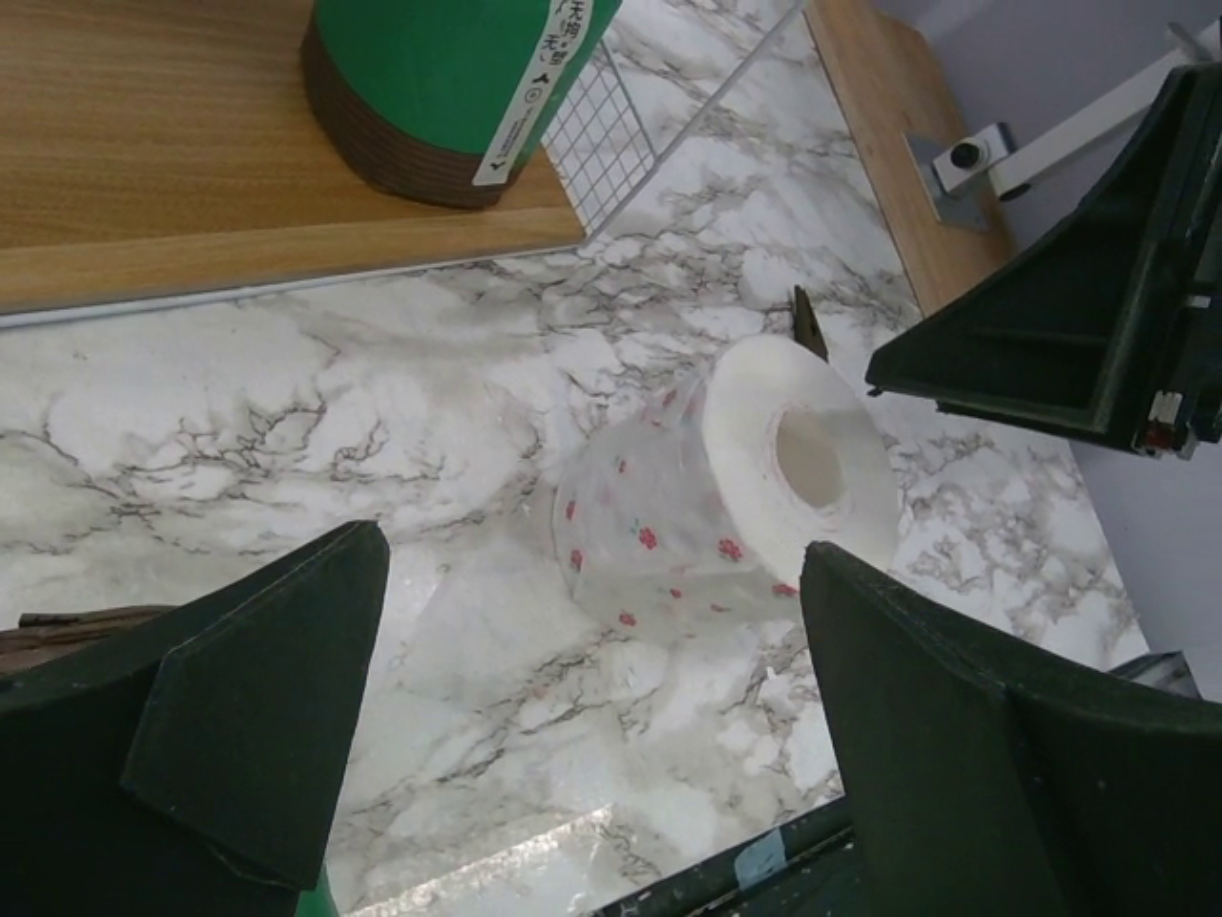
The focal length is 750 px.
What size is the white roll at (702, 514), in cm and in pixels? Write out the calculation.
Actual span ≈ 15.6 cm
Endpoints: (570, 587), (872, 422)
Apparent span = sqrt((872 - 570)^2 + (587 - 422)^2) = 344 px
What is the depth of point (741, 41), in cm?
62.6
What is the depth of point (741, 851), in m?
0.36
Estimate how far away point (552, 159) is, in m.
0.44
